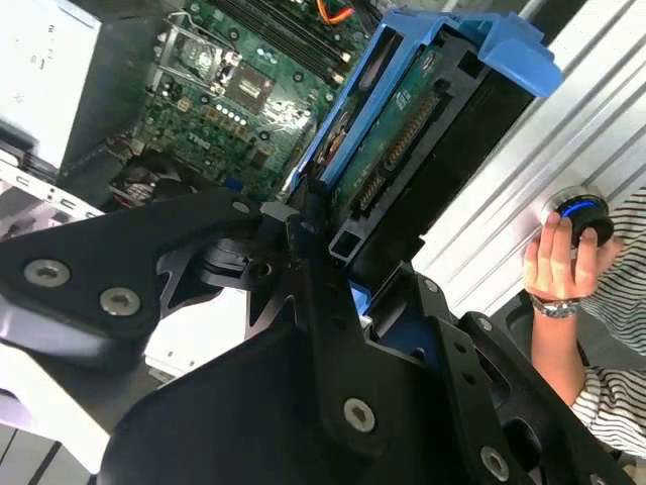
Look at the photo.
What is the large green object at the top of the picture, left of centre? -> It is a green circuit board fitted with electronic components.
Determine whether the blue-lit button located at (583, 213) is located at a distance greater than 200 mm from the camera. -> yes
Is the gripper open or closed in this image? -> Closed
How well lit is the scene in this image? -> Brightly lit, with some overexposed areas.
